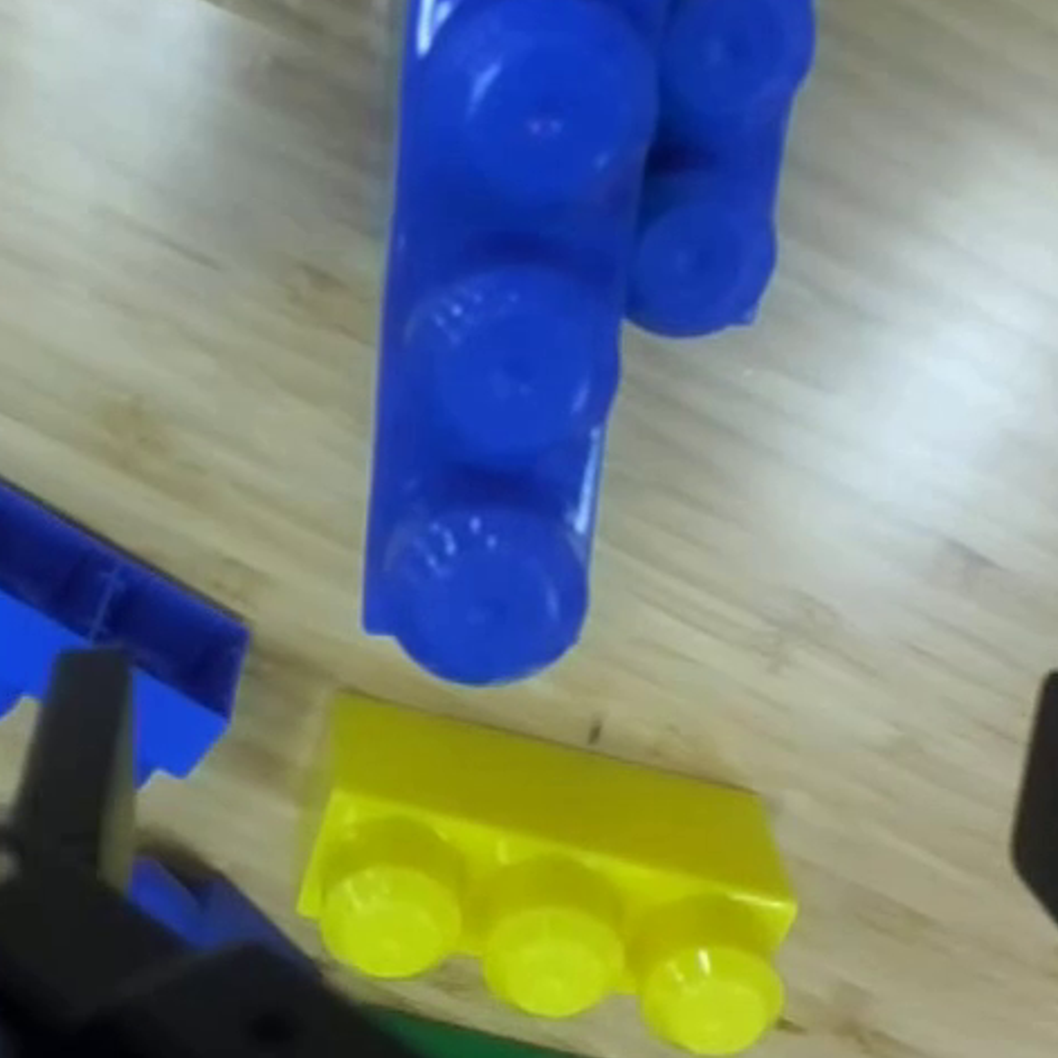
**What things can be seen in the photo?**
There are several blue toy building blocks, a yellow toy block, part of something green at the bottom edge, and dark gripper parts at the sides.

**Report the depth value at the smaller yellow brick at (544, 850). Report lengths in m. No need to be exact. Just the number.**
0.32

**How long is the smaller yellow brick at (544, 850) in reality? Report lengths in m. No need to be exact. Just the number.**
0.10

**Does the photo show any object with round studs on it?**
Yes, there are objects with round studs in the photo.

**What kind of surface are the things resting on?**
They are on a light brown surface with a wood-grain look.

